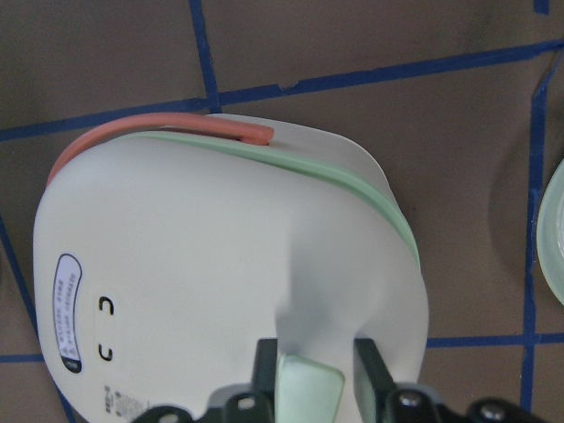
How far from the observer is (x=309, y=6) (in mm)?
309

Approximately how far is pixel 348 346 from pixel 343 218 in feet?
0.178

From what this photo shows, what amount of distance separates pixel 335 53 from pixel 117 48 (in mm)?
174

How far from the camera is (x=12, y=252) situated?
427 millimetres

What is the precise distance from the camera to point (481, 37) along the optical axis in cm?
29.9

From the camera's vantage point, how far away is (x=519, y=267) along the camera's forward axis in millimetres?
351

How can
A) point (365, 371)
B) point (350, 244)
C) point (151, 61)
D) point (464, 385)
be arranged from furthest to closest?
point (464, 385) → point (151, 61) → point (350, 244) → point (365, 371)

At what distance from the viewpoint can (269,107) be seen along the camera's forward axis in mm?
338

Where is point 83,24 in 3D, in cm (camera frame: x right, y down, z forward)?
(-15.8, -14.9, 33.6)

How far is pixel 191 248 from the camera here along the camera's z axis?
0.184 metres

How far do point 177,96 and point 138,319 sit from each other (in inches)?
8.19

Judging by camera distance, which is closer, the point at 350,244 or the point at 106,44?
the point at 350,244

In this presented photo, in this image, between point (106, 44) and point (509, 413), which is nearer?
point (509, 413)

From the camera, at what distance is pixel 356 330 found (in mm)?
182

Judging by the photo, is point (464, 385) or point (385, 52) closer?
point (385, 52)

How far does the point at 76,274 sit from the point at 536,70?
12.79 inches

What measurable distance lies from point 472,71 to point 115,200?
26.3 centimetres

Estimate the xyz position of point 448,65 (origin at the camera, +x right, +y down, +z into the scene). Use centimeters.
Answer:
(12.2, -10.7, 30.9)

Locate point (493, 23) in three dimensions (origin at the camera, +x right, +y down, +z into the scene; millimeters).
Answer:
(149, -133, 295)

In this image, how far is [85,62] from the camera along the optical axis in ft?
1.141

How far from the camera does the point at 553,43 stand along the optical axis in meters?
0.293

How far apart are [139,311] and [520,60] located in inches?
11.87

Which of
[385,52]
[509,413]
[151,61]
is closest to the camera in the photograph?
[509,413]
